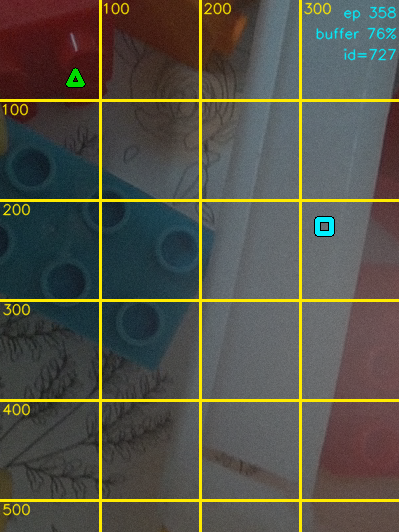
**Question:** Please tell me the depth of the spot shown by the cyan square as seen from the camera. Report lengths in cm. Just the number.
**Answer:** 8.7

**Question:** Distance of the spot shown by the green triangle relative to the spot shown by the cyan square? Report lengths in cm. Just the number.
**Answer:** 6.2

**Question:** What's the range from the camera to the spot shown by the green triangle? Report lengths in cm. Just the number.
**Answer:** 11.1

